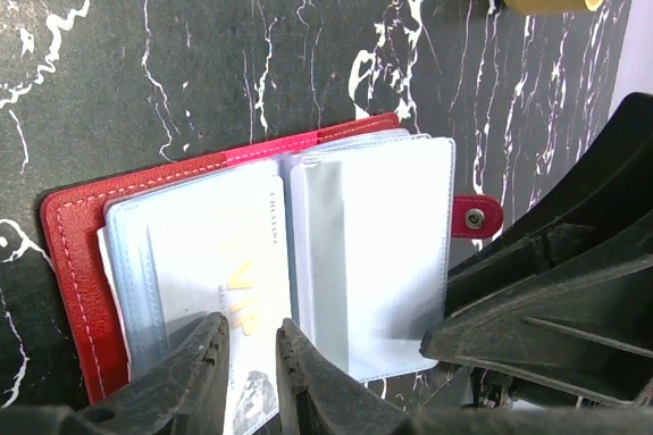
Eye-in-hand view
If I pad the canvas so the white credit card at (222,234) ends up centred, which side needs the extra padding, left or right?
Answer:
Left
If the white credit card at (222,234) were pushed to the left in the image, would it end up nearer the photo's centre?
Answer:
No
